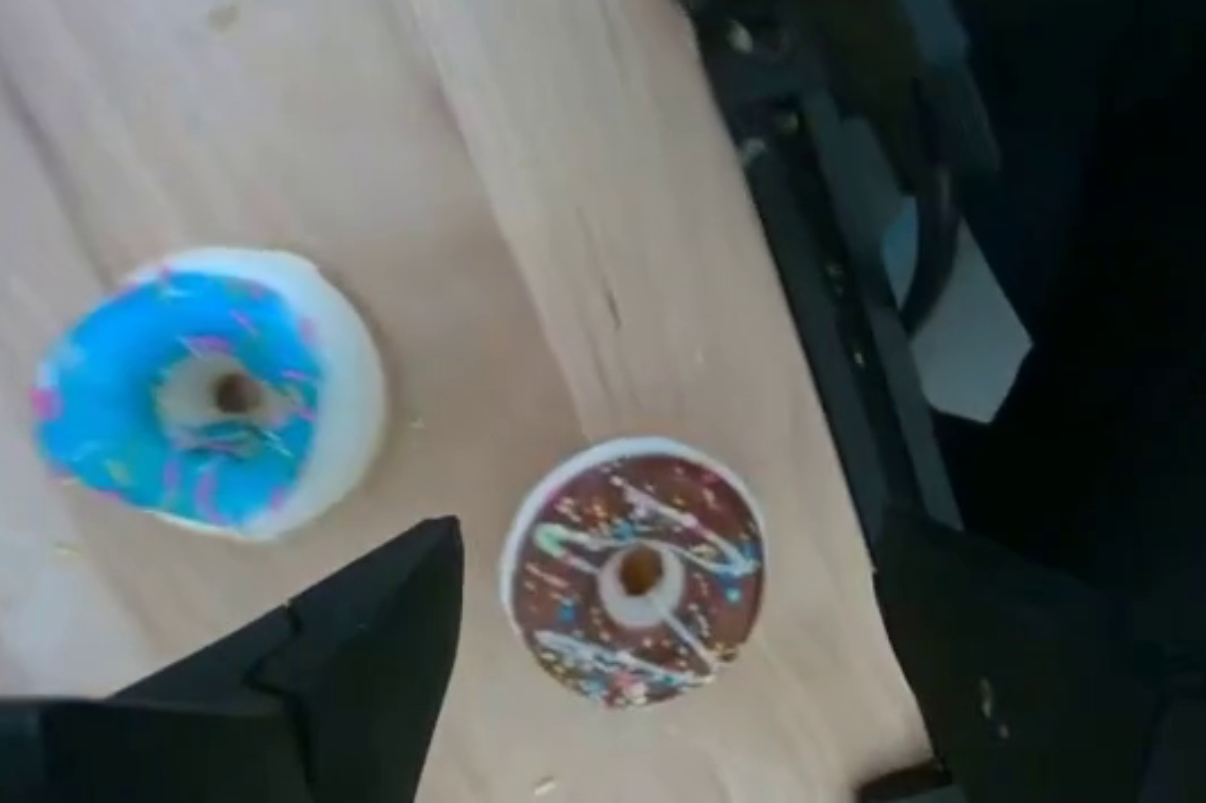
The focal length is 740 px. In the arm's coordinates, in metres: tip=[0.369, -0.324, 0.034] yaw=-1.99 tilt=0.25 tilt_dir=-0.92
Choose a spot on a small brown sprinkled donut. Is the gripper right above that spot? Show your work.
Small brown sprinkled donut: pixel (635, 579)
Where the gripper would land: (645, 504)
Offset right in the picture ≈ -0.002 m
Offset up in the picture ≈ -0.013 m
Picture right, in the arm's axes = (cos(yaw), sin(yaw)) = (cos(-1.99), sin(-1.99)) = (-0.407, -0.913)
Picture up, in the arm's axes = (-sin(yaw), cos(yaw)) = (0.913, -0.407)
Move = offset right * picture right + offset up * picture up = -0.002 * (-0.407, -0.913) + (-0.013) * (0.913, -0.407) = (-0.011, 0.007) m
New position = tip + move = (0.369, -0.324) + (-0.011, 0.007) = (0.358, -0.317) m
Distance to move = sqrt((-0.011)^2 + 0.007^2) = 0.013 m
Lined up (within 0.02 m)? 0.013 < 0.02, so yes
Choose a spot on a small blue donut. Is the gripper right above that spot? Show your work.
Small blue donut: pixel (207, 395)
Where the gripper would land: (645, 504)
Offset right in the picture ≈ -0.074 m
Offset up in the picture ≈ 0.019 m
Picture right, in the arm's axes = (cos(yaw), sin(yaw)) = (cos(-1.99), sin(-1.99)) = (-0.407, -0.913)
Picture up, in the arm's axes = (-sin(yaw), cos(yaw)) = (0.913, -0.407)
Move = offset right * picture right + offset up * picture up = -0.074 * (-0.407, -0.913) + 0.019 * (0.913, -0.407) = (0.047, 0.060) m
New position = tip + move = (0.369, -0.324) + (0.047, 0.060) = (0.416, -0.264) m
Distance to move = sqrt(0.047^2 + 0.060^2) = 0.076 m
Lined up (within 0.02 m)? 0.076 >= 0.02, so no
